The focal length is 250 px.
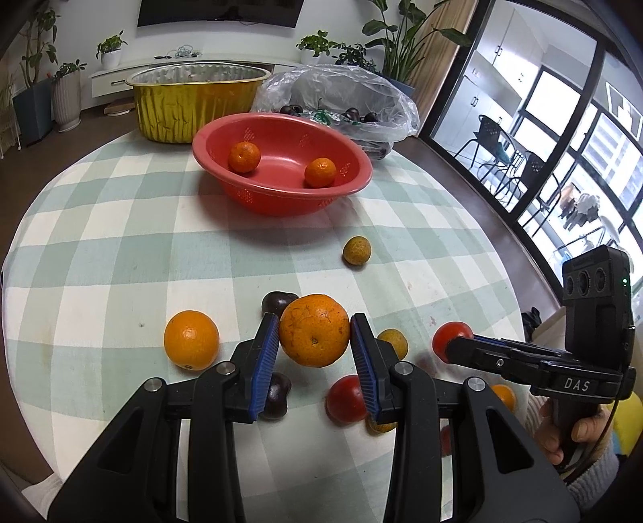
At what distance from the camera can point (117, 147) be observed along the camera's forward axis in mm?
267

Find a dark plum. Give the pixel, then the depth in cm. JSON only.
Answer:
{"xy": [276, 303], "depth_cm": 16.7}

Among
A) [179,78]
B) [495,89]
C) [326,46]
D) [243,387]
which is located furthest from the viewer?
[495,89]

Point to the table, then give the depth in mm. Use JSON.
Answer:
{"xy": [101, 225], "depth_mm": 180}

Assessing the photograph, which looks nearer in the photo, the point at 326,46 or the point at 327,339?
the point at 327,339

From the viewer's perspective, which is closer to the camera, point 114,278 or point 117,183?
point 114,278

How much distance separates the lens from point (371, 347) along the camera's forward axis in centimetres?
9.2

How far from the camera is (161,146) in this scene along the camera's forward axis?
0.949ft

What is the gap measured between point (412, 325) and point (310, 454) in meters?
0.142

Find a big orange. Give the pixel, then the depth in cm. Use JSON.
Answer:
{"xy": [314, 336], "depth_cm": 11.3}

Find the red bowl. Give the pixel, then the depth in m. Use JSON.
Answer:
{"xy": [281, 138], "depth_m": 0.315}

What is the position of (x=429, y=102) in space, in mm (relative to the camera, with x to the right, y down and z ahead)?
(1194, -1610, 1998)

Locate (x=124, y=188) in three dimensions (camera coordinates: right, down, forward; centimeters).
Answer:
(-22.2, -8.2, 22.0)

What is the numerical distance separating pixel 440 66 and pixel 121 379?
2905 mm

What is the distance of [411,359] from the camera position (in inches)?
7.31

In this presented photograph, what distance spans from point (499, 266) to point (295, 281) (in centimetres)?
34.4

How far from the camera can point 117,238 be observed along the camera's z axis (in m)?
0.179

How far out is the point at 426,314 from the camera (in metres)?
0.221

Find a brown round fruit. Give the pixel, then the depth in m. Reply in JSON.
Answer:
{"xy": [357, 250], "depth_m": 0.223}

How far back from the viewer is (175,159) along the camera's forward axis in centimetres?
27.5

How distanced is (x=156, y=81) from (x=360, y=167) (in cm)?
42.2

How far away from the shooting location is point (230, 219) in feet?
0.764
